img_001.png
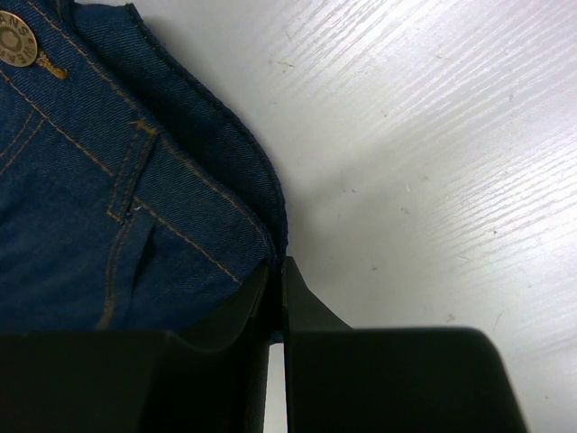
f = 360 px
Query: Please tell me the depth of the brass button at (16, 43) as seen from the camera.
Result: 15.6 centimetres
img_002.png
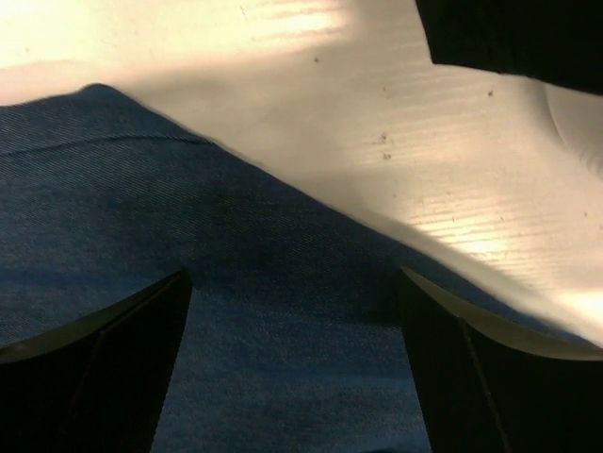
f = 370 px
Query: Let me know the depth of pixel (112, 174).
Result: 15.0 centimetres
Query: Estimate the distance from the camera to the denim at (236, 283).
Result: 16.3 centimetres
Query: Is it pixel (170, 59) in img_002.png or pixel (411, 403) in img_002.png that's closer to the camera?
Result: pixel (170, 59) in img_002.png
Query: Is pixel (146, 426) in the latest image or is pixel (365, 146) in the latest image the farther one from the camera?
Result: pixel (365, 146) in the latest image
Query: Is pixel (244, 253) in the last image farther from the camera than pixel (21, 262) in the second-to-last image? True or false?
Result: false
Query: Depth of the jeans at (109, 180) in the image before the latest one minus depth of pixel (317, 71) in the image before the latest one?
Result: 2.4 centimetres
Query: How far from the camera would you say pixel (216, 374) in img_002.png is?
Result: 18.3 centimetres
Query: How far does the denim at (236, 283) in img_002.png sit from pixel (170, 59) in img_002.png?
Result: 9.6 centimetres
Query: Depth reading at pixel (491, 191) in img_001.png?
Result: 14.8 centimetres
